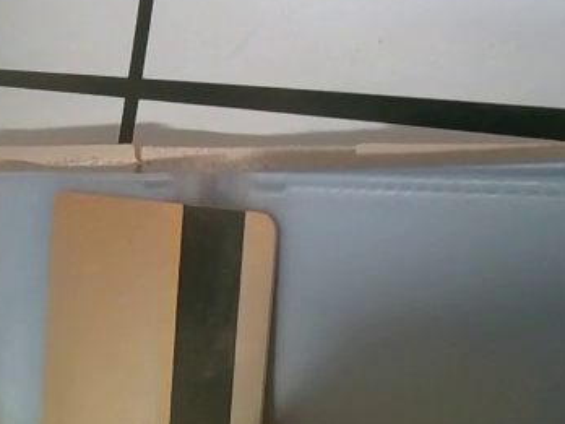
> How much more remote from the camera is the tan-gold card at column 114, row 333 than pixel column 478, row 330?
32 mm.
> From the viewpoint of this shot, is pixel column 306, row 237 under 40 mm away? Return a boolean.
False
> Need depth of pixel column 245, row 249 from the camera.
94 mm.
> the depth at pixel column 132, row 364?
106 mm.
> Using depth, how far is the tan-gold card at column 114, row 333 from pixel column 554, row 86?
78 mm.
> What is the depth value of pixel column 33, row 242?
124 mm.
> Pixel column 198, row 400 — depth?
98 mm.
